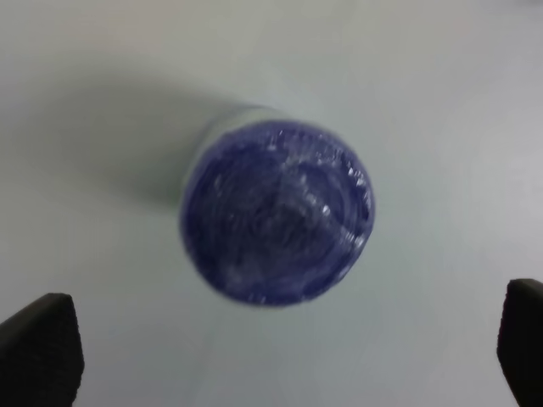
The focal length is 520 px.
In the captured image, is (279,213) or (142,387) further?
(142,387)

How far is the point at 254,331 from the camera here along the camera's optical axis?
0.961 ft

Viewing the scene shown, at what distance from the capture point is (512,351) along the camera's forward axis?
4.52 inches

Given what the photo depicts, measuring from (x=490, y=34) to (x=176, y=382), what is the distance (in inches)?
10.07

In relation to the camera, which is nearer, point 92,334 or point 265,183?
point 265,183

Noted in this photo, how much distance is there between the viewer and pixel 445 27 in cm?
27.4

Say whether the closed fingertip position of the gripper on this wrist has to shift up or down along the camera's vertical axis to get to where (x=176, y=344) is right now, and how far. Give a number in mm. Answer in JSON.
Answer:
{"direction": "down", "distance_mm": 50}

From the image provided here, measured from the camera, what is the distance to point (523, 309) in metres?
0.110

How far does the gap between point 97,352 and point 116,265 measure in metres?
0.050

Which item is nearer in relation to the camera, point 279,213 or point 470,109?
point 279,213

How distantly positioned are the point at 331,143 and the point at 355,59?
12.5 centimetres

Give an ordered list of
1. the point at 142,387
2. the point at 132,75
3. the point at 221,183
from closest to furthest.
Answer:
1. the point at 221,183
2. the point at 132,75
3. the point at 142,387

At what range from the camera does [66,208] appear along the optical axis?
266 mm

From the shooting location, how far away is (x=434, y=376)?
31.4 cm

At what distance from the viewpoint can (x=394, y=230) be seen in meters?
0.292

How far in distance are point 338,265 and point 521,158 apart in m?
0.177

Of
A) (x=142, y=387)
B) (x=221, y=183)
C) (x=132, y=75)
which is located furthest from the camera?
(x=142, y=387)

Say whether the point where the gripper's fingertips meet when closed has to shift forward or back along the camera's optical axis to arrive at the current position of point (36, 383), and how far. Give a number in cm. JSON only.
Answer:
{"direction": "back", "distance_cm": 1.9}

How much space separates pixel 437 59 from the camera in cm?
27.7

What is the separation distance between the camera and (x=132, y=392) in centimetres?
29.0

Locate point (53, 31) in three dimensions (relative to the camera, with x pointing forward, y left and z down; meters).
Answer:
(0.250, 0.106, -0.083)

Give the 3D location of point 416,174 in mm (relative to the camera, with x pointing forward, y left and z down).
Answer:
(287, -79, -17)

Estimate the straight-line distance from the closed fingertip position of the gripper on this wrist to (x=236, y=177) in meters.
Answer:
0.055

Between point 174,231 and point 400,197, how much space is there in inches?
4.94

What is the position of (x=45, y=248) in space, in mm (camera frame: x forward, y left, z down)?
(269, 118, 22)

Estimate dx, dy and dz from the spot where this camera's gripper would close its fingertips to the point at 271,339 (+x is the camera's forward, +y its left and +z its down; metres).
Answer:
(0.175, 0.005, 0.049)

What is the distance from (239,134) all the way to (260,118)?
0.365ft
